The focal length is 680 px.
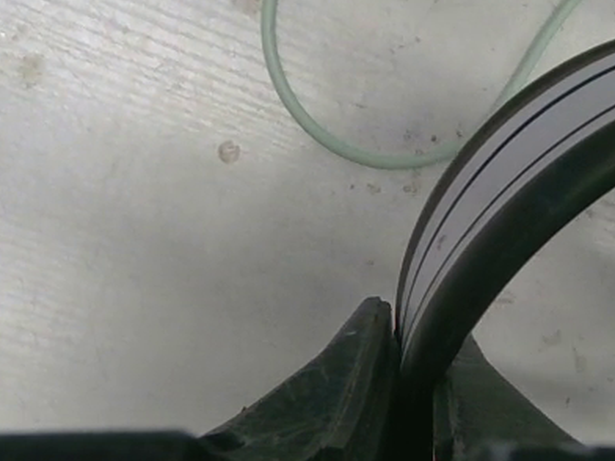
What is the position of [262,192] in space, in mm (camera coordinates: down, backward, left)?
(-12, -225, 13)

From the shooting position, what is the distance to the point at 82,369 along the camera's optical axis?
22.3 cm

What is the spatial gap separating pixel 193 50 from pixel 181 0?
1.5 centimetres

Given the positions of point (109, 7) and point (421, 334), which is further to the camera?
point (109, 7)

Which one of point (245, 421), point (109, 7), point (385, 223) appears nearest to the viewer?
point (245, 421)

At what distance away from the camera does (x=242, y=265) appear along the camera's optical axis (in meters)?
0.226

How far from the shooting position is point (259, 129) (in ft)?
0.729

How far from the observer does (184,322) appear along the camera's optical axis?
22.6cm

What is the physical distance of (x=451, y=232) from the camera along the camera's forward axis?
106mm

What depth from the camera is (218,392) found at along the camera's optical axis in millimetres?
230

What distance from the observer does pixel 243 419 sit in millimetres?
87

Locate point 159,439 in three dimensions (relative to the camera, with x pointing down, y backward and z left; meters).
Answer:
(0.011, -0.036, 0.007)

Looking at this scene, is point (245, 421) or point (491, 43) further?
point (491, 43)

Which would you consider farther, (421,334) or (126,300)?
(126,300)

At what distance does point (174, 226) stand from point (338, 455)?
16.2 centimetres

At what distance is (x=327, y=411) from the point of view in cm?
8.6

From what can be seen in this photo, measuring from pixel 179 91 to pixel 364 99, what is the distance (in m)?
0.058

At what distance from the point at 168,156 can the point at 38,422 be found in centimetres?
9.0

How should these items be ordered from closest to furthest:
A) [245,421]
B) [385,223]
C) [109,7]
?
[245,421] → [109,7] → [385,223]

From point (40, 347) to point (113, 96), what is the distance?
0.078 meters

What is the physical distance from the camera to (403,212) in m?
0.233

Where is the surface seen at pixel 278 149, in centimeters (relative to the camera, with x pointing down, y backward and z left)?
(-2.6, -22.4, 0.8)

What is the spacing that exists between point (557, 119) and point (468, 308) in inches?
1.32
